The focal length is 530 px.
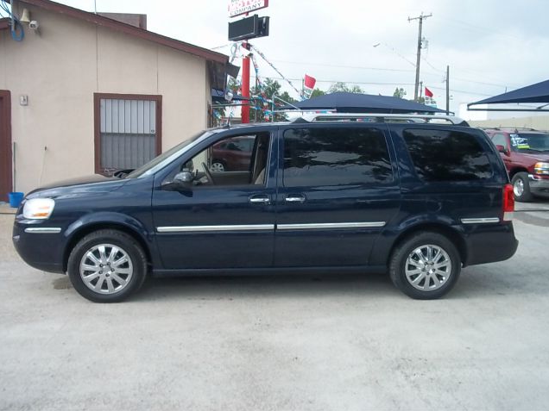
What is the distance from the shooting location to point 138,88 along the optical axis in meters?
10.6

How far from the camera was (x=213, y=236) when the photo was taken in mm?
5176

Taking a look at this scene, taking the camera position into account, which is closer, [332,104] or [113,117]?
[113,117]

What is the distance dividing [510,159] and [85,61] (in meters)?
10.1

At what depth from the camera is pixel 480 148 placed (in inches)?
221

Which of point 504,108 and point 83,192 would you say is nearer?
point 83,192

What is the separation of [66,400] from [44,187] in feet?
8.70

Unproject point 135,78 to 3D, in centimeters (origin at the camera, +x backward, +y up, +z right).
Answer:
(-1058, 251, -274)

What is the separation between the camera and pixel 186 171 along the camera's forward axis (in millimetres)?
5236

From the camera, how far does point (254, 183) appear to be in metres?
5.39

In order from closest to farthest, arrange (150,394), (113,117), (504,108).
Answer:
(150,394) → (113,117) → (504,108)

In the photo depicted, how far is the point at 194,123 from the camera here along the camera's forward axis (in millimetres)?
10816

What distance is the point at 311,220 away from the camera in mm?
5249

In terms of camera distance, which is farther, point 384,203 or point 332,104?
point 332,104

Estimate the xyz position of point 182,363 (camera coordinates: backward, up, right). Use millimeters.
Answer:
(-3998, -1183, -689)

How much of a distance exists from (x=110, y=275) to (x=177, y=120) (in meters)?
6.08

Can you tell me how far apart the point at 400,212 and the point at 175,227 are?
7.32ft

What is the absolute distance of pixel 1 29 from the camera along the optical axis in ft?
32.7

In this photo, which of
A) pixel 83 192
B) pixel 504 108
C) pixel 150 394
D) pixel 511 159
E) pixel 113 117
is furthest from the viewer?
pixel 504 108

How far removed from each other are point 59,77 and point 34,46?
74 centimetres

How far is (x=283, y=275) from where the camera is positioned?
600 centimetres

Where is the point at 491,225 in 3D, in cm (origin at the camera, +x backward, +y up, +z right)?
(-551, -21, 224)

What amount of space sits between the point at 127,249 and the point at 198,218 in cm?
74
